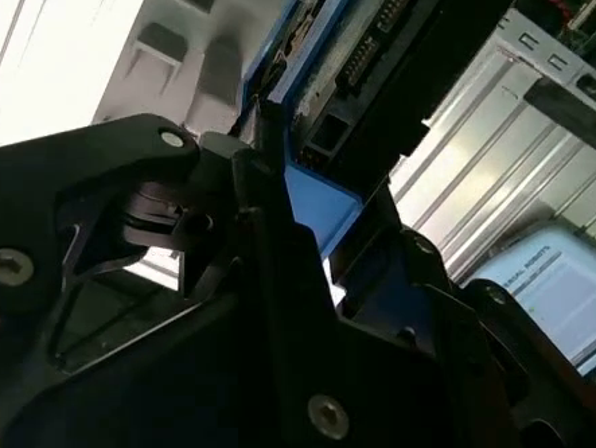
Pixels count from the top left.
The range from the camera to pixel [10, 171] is 78 mm.
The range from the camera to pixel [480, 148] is 515 mm.
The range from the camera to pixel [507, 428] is 80 mm.
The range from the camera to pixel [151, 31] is 411 mm.
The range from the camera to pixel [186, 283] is 106 mm.
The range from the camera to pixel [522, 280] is 565 mm.
